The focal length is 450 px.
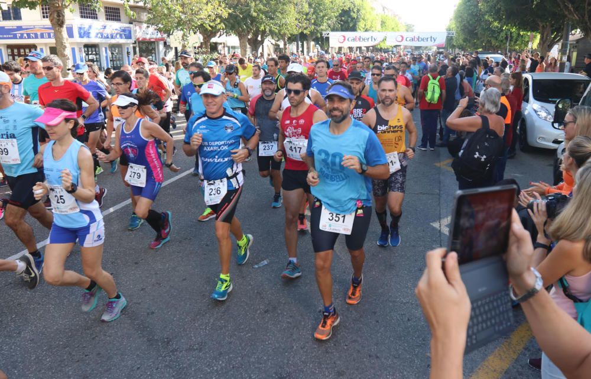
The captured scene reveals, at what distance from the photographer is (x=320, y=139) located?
367 centimetres

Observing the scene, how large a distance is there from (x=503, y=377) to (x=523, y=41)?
53.7 metres

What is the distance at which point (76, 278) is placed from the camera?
376cm

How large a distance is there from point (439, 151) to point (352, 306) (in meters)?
7.32

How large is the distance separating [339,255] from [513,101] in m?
5.22

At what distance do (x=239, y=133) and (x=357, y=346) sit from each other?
7.53ft

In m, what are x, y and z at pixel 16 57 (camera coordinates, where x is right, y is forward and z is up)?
(-22.28, 35.78, 10.51)

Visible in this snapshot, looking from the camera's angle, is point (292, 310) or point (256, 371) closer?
point (256, 371)

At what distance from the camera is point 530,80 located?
10.6m

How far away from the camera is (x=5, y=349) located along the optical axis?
3.52m

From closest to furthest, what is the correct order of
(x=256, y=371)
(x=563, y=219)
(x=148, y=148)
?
(x=563, y=219), (x=256, y=371), (x=148, y=148)

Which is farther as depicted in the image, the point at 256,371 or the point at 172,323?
the point at 172,323

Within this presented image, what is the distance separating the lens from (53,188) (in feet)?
12.0

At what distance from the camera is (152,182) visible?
5.18 meters

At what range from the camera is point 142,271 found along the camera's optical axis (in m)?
4.85

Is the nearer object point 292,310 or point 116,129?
point 292,310

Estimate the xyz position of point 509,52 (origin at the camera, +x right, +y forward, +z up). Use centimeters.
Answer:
(2506, 5247, 1604)

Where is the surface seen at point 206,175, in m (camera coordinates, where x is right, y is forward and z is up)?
(-0.88, 4.42, 0.14)

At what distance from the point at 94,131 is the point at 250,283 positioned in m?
5.13

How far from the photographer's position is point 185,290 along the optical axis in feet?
14.6

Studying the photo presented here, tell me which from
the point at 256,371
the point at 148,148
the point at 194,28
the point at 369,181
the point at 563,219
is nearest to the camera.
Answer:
the point at 563,219

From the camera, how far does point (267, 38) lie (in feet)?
200

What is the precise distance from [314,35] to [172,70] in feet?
123
